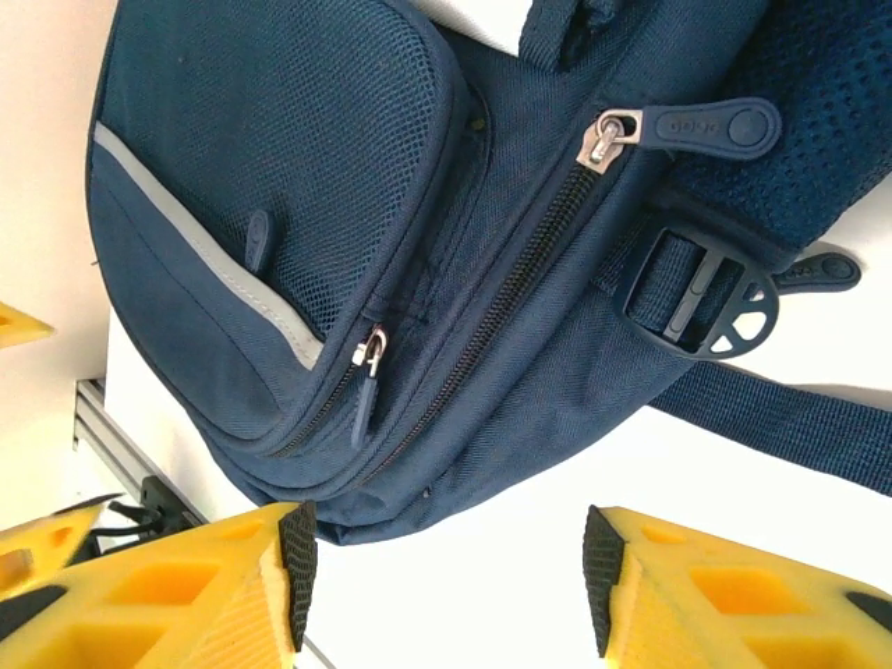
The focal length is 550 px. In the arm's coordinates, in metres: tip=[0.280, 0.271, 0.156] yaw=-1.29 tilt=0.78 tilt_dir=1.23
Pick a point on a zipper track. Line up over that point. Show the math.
Zipper track: at (577, 187)
Where the gripper would land: (682, 415)
Gap right in the picture ≈ -0.007 m
Gap up in the picture ≈ 0.071 m
Picture right, in the arm's axes = (cos(yaw), sin(yaw)) = (cos(-1.29), sin(-1.29)) = (0.277, -0.961)
Picture up, in the arm's axes = (-sin(yaw), cos(yaw)) = (0.961, 0.277)
Move = gap right × picture right + gap up × picture up = -0.007 × (0.277, -0.961) + 0.071 × (0.961, 0.277) = (0.066, 0.026) m
New position = tip + move = (0.280, 0.271) + (0.066, 0.026) = (0.346, 0.297) m
Distance to move = √(0.066² + 0.026²) = 0.071 m
Lined up before moving (within 0.02 m)? 0.071 ≥ 0.02, so no
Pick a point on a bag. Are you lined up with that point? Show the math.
Bag: at (397, 257)
Where the gripper would land: (682, 415)
Gap right in the picture ≈ -0.057 m
Gap up in the picture ≈ 0.054 m
Picture right, in the arm's axes = (cos(yaw), sin(yaw)) = (cos(-1.29), sin(-1.29)) = (0.277, -0.961)
Picture up, in the arm's axes = (-sin(yaw), cos(yaw)) = (0.961, 0.277)
Move = gap right × picture right + gap up × picture up = -0.057 × (0.277, -0.961) + 0.054 × (0.961, 0.277) = (0.036, 0.070) m
New position = tip + move = (0.280, 0.271) + (0.036, 0.070) = (0.316, 0.341) m
Distance to move = √(0.036² + 0.070²) = 0.079 m
Lined up (within 0.02 m)? 0.079 ≥ 0.02, so no
